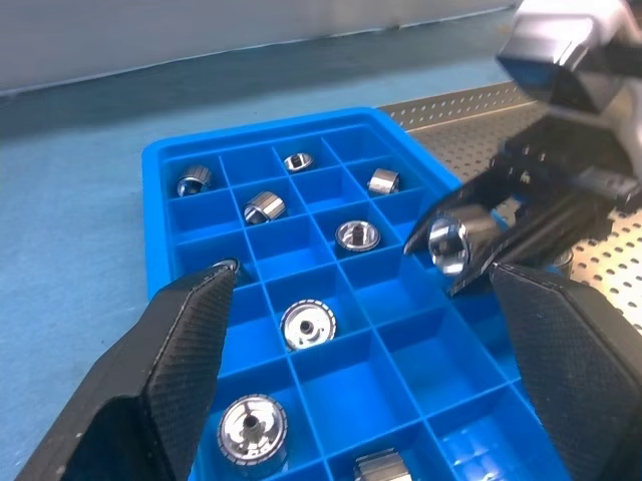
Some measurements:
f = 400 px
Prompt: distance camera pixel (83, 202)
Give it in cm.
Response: 39.0 centimeters

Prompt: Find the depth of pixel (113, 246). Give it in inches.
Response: 13.5 inches

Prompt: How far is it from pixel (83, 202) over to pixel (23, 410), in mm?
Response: 217 millimeters

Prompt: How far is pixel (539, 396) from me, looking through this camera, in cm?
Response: 8.1 centimeters

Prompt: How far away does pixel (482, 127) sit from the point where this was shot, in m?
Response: 0.500 meters

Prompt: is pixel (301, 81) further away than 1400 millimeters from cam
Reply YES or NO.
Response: NO

